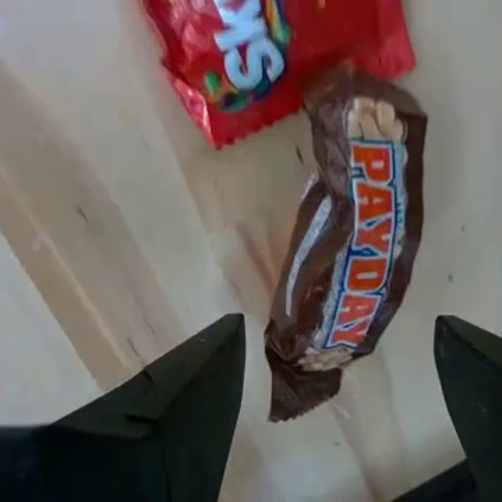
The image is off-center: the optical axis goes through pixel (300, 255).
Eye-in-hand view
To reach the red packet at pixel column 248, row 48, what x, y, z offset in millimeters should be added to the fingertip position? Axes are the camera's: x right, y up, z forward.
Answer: (-22, 67, -5)
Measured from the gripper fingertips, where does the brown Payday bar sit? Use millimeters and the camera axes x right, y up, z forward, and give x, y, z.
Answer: (1, 13, 4)
